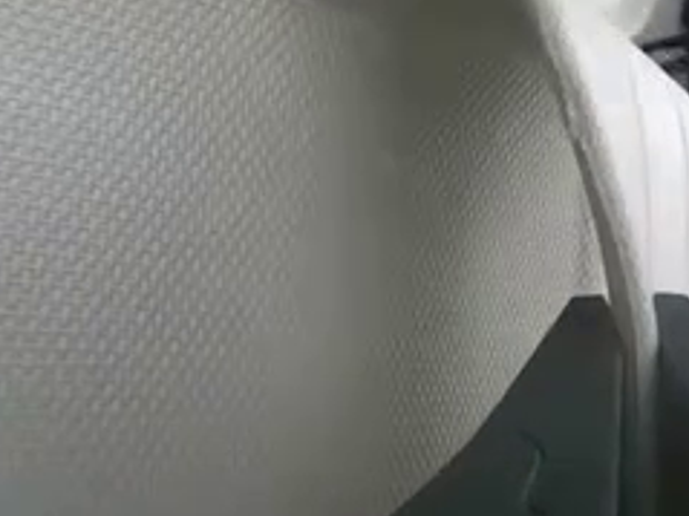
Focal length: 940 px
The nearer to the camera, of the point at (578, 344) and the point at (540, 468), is the point at (540, 468).
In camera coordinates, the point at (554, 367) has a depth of 8.4 cm.
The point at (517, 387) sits 8.0 cm from the camera.
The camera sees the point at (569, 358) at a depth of 8.6 cm.
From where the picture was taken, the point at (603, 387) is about 7.9 cm away.
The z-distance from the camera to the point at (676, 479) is 8.2 cm.
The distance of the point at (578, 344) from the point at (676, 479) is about 1.5 cm.
